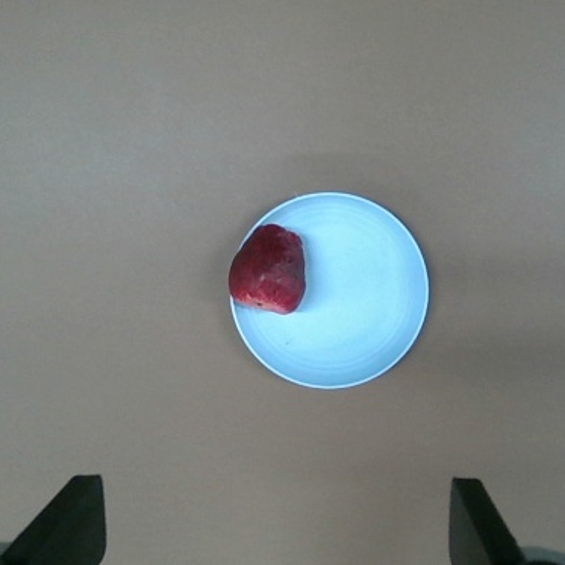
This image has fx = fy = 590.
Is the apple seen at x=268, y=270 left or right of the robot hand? left
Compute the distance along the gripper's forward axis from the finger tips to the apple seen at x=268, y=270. approximately 37.9cm
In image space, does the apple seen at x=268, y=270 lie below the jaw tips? no
